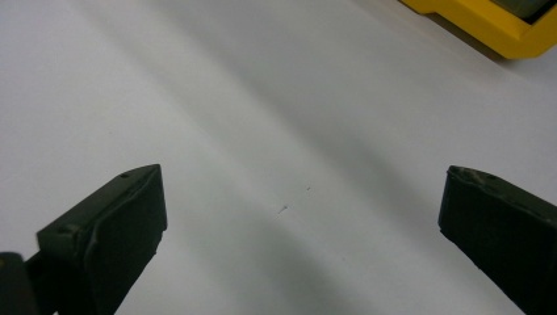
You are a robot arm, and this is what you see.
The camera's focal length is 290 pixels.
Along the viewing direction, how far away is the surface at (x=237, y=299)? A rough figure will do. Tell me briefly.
In this image, the depth of the surface at (x=237, y=299) is roughly 15 cm.
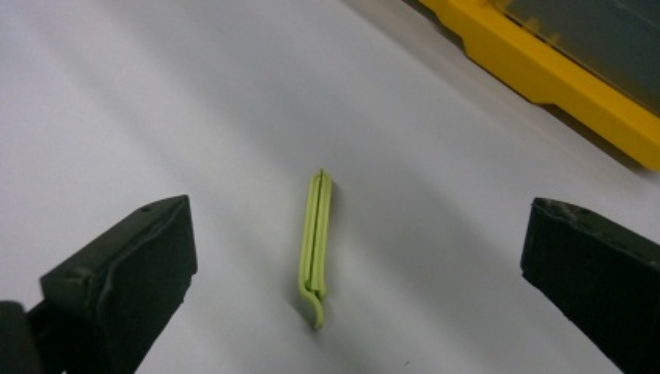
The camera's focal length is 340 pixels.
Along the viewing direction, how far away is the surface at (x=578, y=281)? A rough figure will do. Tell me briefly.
In this image, the depth of the surface at (x=578, y=281) is roughly 7 cm.
